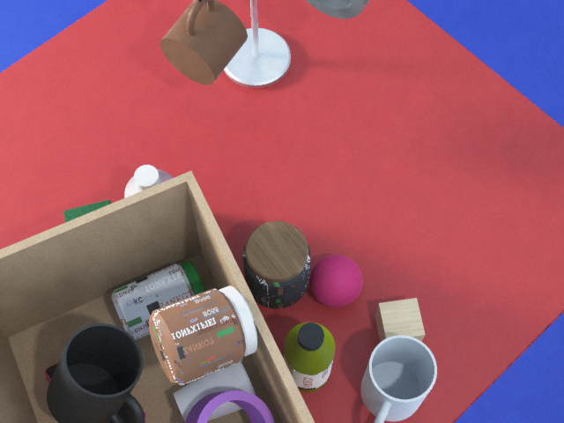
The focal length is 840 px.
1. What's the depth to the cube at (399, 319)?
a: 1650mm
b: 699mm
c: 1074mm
c: 1074mm
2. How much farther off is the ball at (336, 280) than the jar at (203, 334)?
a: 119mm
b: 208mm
b: 208mm
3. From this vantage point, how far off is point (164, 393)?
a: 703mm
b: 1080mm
b: 1080mm
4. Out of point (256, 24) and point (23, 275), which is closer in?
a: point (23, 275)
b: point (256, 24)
a: point (23, 275)
